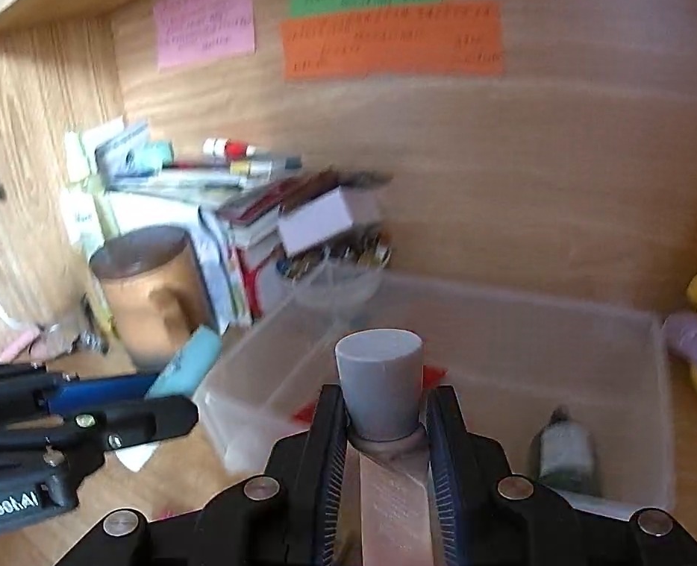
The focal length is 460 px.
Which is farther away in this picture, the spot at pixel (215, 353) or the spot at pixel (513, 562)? the spot at pixel (215, 353)
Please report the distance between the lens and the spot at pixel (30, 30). ~36.3cm
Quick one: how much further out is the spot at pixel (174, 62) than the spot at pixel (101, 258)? ~11.4cm
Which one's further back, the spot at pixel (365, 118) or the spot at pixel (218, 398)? the spot at pixel (365, 118)
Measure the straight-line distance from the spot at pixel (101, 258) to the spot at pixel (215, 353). ~21.8cm
